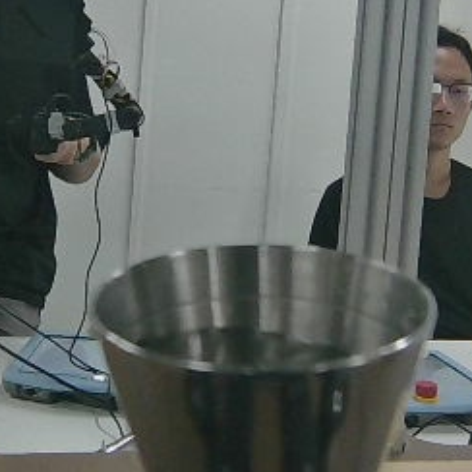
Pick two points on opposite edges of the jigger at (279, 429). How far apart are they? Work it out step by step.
True span ≈ 3.8 cm
Edge pixels: (132, 429), (403, 429)
Span in the image = 403 - 132 = 271 px
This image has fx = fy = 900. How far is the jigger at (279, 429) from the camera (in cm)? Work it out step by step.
Distance from the camera = focal length · true span / span in the image = 900 · 3.8 / 271 = 12.6 cm
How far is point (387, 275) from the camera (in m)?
0.144
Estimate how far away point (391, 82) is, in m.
0.725
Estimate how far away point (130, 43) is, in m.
2.601
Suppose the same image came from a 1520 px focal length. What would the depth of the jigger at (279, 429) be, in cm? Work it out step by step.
Distance from the camera = focal length · true span / span in the image = 1520 · 3.8 / 271 = 21.3 cm
